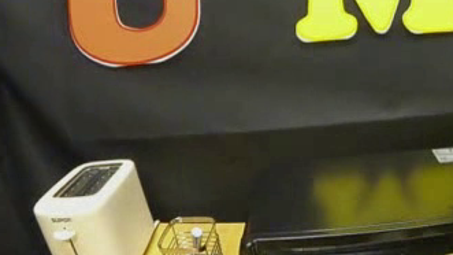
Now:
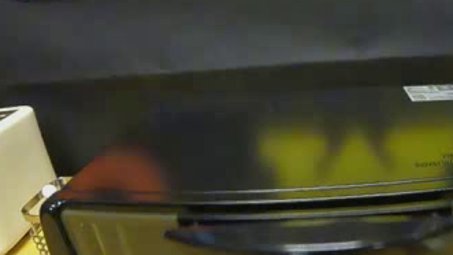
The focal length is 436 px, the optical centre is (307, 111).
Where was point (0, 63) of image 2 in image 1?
[90, 121]
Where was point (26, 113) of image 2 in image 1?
[130, 166]
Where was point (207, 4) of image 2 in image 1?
[273, 76]
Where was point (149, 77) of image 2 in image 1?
[228, 133]
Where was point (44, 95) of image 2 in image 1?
[132, 149]
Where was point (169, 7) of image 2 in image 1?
[242, 78]
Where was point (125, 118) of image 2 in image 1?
[206, 165]
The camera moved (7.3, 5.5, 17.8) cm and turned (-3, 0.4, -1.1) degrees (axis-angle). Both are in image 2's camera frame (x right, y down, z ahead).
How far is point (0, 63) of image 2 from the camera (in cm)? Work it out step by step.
Match in image 1: (90, 121)
Lens distortion: too large to triangulate
Depth by eye ≈ 55.4 cm
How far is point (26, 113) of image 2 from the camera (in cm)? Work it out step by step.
Match in image 1: (130, 166)
Lens distortion: too large to triangulate
Depth by eye ≈ 47.7 cm
